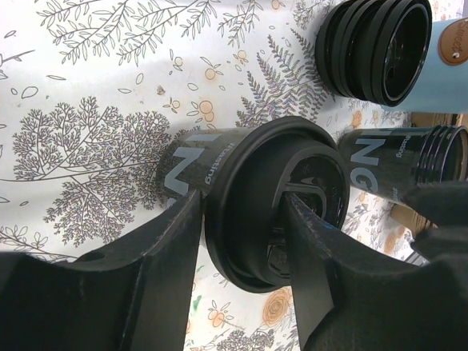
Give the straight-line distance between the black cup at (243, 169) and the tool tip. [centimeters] 1.9
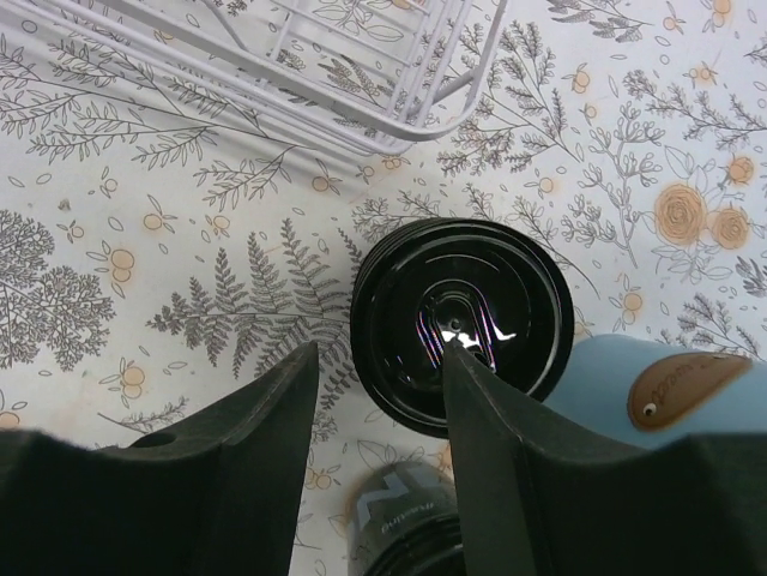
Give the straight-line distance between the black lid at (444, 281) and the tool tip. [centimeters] 6.0
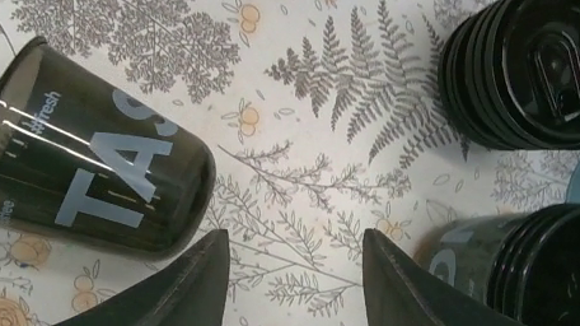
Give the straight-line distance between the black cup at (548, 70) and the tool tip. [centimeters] 19.0
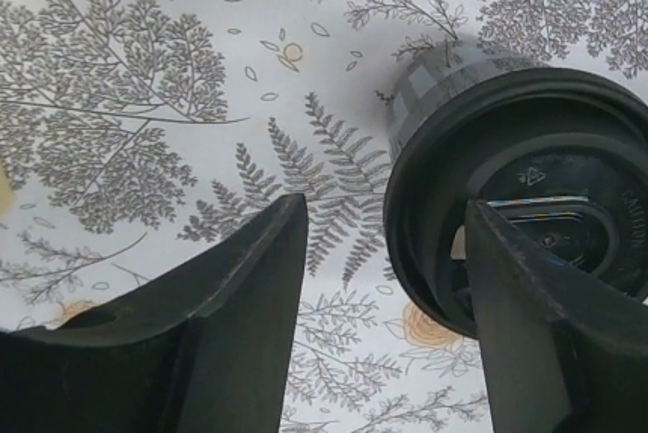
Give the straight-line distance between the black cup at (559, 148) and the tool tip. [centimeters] 4.6
